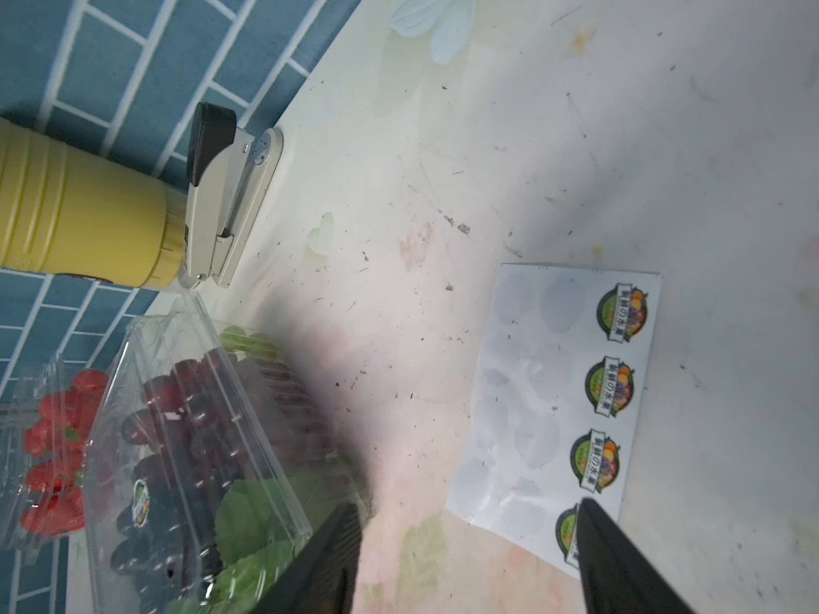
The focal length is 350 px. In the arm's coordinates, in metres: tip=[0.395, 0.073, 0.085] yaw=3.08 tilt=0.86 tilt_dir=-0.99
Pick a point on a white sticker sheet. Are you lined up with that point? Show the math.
White sticker sheet: pixel (564, 402)
Spot straight below the gripper: (557, 466)
Offset right in the picture ≈ 0.005 m
Offset up in the picture ≈ 0.026 m
Picture right, in the arm's axes = (cos(yaw), sin(yaw)) = (cos(3.08), sin(3.08)) = (-0.998, 0.062)
Picture up, in the arm's axes = (-sin(yaw), cos(yaw)) = (-0.062, -0.998)
Move = offset right × picture right + offset up × picture up = 0.005 × (-0.998, 0.062) + 0.026 × (-0.062, -0.998) = (-0.007, -0.026) m
Target = tip + move = (0.395, 0.073) + (-0.007, -0.026) = (0.388, 0.047) m
Distance to move = √((-0.007)² + (-0.026)²) = 0.027 m
Lined up (within 0.02 m)? 0.027 ≥ 0.02, so no
